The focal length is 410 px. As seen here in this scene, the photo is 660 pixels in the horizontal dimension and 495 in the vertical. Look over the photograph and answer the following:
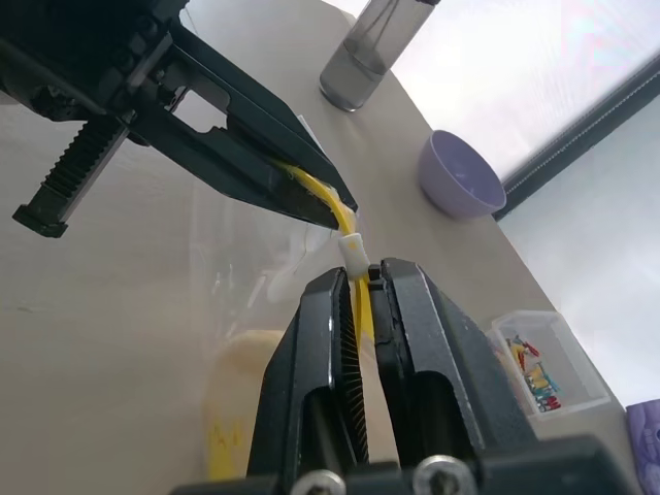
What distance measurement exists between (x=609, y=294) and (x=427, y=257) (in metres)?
0.48

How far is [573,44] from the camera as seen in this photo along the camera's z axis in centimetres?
76.5

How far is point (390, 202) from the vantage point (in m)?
0.49

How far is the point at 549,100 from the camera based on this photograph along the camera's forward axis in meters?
0.80

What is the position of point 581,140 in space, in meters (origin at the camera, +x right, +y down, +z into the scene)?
(0.484, -0.201, 0.768)

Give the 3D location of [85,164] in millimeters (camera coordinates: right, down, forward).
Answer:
(-80, -27, 132)

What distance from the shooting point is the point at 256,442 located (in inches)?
2.39

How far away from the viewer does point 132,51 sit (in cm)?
10.6

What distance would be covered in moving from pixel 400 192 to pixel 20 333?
0.42 m

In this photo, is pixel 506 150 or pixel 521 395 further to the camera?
pixel 506 150

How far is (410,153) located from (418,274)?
0.56 m

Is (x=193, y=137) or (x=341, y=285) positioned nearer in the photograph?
(x=341, y=285)

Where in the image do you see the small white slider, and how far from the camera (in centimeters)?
(354, 252), 9.8 centimeters

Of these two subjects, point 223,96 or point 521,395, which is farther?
point 521,395

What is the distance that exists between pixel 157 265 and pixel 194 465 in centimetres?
12.0

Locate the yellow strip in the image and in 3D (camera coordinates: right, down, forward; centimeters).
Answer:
(322, 197), at (-0.2, -1.5, 12.3)

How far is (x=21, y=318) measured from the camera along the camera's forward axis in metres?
0.20

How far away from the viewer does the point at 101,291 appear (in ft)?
0.74

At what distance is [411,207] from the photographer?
515 millimetres
